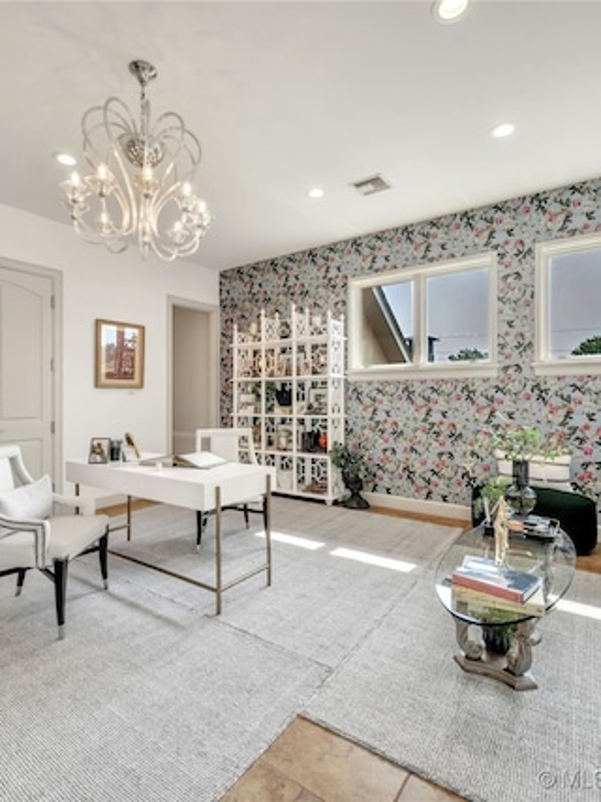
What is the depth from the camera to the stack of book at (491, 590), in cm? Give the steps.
Opposite edges: (448, 578), (545, 610)
Physical size across the view ≈ 39.7 cm
Size in the image = √((545 − 448)² + (610 − 578)²) = 102 px
Focal length ≈ 440 px
Depth = focal length × physical size ÷ size in the image = 440 × 39.7 ÷ 102 = 171.3 cm
